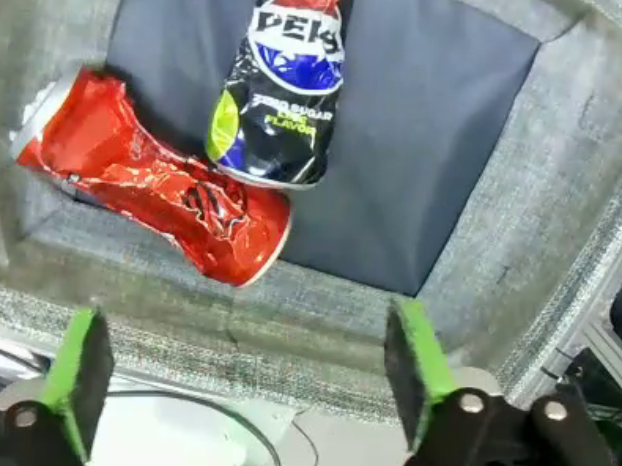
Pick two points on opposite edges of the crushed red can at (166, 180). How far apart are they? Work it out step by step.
Real size ≈ 13.1 cm
Edges: (35, 101), (281, 249)
Apparent size = √((281 - 35)² + (249 - 101)²) = 287 px
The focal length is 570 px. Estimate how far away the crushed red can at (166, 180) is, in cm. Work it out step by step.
Depth = focal length · real size / apparent size = 570 · 13.1 / 287 = 26.0 cm
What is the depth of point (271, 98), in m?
0.22
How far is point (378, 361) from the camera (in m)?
0.29
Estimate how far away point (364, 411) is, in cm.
25.0
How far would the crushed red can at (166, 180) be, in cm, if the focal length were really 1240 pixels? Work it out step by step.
Depth = focal length · real size / apparent size = 1240 · 13.1 / 287 = 56.6 cm
